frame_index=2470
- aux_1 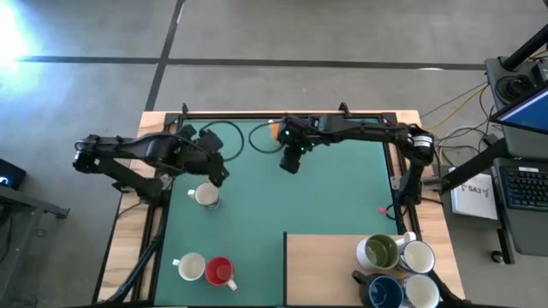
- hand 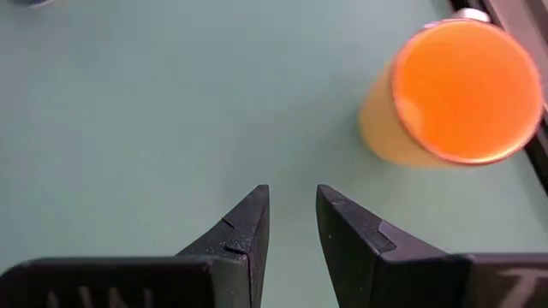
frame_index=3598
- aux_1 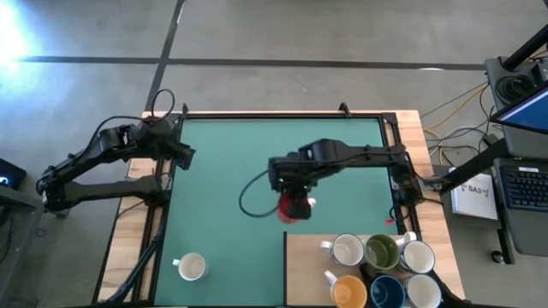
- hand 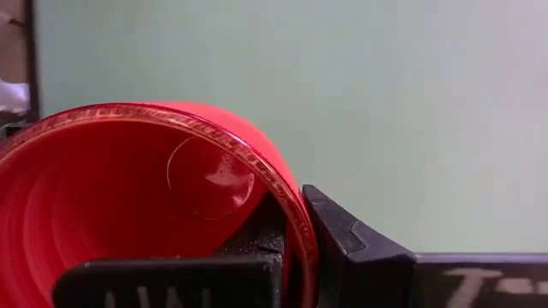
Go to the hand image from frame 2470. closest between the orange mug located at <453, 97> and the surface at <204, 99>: orange mug located at <453, 97>
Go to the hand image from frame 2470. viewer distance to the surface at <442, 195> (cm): 25.5
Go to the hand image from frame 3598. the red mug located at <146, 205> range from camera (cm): 13.5
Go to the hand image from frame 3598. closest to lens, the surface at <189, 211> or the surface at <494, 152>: surface at <189, 211>
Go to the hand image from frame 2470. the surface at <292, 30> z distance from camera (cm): 26.9
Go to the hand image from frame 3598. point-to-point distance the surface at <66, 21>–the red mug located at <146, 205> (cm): 34.6
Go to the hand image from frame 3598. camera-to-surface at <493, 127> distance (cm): 33.4
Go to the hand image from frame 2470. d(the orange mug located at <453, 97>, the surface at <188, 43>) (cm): 22.7
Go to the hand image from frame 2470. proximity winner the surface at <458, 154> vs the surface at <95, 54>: surface at <458, 154>
